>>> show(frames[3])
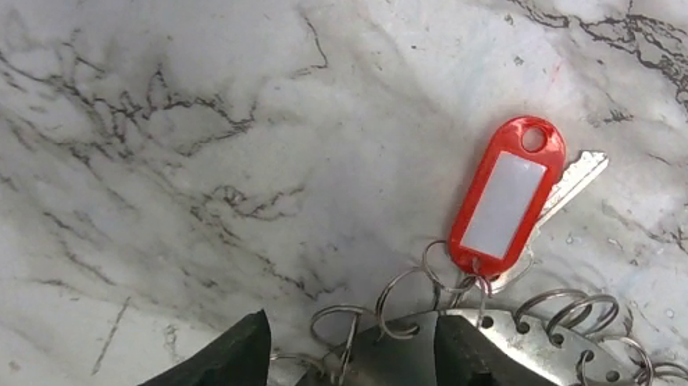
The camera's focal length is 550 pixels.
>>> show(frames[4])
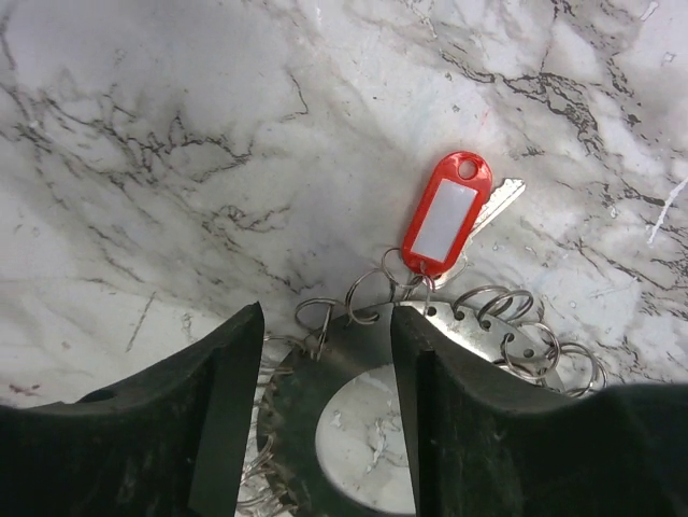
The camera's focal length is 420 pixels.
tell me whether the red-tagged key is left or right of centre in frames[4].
right
